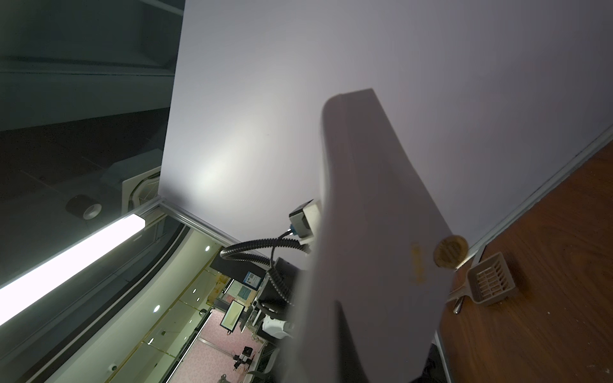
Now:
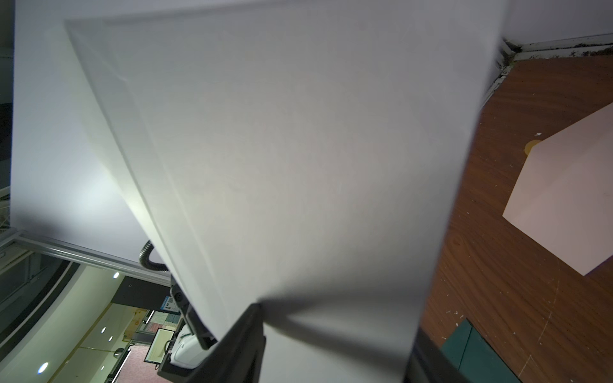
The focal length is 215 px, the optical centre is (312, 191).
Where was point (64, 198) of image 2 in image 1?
[191, 176]
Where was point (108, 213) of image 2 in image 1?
[218, 191]
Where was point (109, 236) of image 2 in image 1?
[216, 211]
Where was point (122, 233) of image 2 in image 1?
[225, 210]
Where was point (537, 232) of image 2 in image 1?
out of view
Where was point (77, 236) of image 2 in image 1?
[195, 207]
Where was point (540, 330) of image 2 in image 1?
out of view
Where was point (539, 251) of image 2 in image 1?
out of view
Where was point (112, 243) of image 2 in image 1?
[217, 217]
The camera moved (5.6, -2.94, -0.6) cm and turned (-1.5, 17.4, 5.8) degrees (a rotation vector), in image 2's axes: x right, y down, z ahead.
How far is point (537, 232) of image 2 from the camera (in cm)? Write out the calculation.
Same point in image 1: out of view, so can't triangulate
Depth ≈ 36.0 cm
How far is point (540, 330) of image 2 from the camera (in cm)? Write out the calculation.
Same point in image 1: out of view, so can't triangulate
Depth ≈ 30.8 cm
